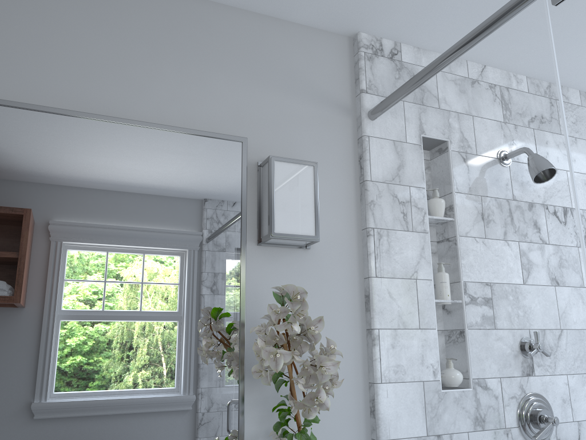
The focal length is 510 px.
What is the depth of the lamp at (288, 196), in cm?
155.6
